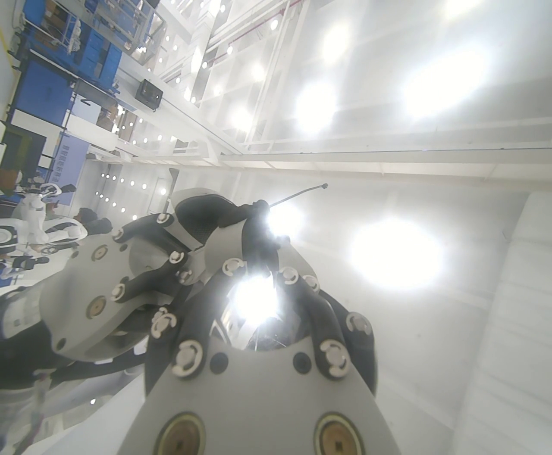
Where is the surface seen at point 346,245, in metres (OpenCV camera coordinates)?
(1.031, 0.251, 2.443)

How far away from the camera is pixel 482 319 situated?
1.590 metres

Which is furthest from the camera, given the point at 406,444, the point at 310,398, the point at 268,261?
the point at 406,444

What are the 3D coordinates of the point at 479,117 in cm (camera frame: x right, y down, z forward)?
(200.6, -101.3, 180.1)

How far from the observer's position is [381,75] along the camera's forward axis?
259.0 cm

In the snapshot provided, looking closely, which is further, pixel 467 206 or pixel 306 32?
pixel 306 32

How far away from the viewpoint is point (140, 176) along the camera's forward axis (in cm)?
617.2

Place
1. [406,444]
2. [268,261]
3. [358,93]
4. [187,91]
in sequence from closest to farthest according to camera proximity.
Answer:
[268,261]
[406,444]
[358,93]
[187,91]

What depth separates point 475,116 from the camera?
5.974ft

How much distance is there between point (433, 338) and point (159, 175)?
6.812 m

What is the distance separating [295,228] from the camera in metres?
3.041

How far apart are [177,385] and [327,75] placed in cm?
407.5

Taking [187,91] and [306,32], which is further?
[187,91]

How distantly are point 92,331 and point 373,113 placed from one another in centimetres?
328.9

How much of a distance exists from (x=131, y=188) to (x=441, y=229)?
7604mm

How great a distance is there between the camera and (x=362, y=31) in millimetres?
2913

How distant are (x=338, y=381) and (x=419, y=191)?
2.629 metres

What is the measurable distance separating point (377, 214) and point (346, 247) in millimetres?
535

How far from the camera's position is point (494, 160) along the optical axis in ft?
4.547

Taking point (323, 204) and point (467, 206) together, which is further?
point (323, 204)

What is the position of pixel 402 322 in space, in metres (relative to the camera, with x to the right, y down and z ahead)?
(1.372, 0.964, 1.932)

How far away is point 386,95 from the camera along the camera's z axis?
2495mm

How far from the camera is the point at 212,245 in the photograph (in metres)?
0.131
